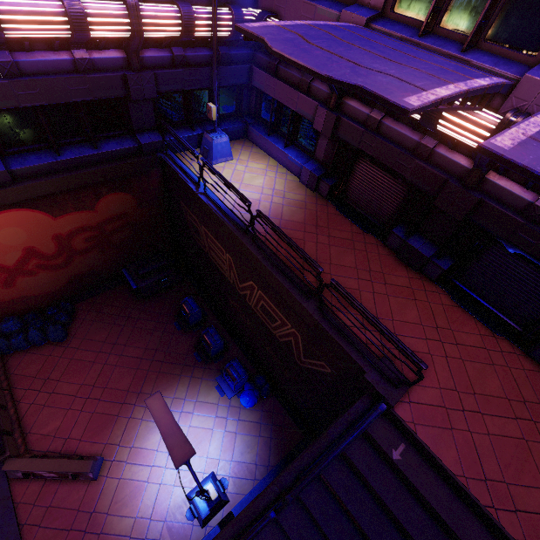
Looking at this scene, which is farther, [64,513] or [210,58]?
[210,58]

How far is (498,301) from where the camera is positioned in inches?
328

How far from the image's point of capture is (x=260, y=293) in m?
9.33

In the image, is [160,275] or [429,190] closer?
[429,190]

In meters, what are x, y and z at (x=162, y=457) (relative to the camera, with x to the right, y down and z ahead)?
(-3.74, 6.54, 9.82)

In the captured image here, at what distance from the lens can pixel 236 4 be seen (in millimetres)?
9406

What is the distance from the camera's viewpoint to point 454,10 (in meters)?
6.55

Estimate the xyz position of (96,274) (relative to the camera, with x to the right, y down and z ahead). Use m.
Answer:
(-8.13, 0.20, 13.18)

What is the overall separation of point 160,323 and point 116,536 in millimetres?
7157

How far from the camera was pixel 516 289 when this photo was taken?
25.7ft

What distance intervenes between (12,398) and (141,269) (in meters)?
6.41

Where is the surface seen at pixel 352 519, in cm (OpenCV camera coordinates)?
(180, 546, 612)

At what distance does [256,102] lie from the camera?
1275 centimetres

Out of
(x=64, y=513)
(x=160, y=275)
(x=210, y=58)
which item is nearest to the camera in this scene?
(x=64, y=513)

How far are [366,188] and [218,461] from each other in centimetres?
1116

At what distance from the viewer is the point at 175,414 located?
1069 cm

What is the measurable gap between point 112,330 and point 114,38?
1071cm

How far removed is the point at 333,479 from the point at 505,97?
923 centimetres

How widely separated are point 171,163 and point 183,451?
379 inches

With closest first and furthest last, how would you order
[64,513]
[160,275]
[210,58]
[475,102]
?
[475,102]
[64,513]
[210,58]
[160,275]

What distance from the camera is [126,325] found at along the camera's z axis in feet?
41.5

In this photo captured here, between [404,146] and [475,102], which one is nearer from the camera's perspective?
[475,102]

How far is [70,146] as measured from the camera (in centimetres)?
972
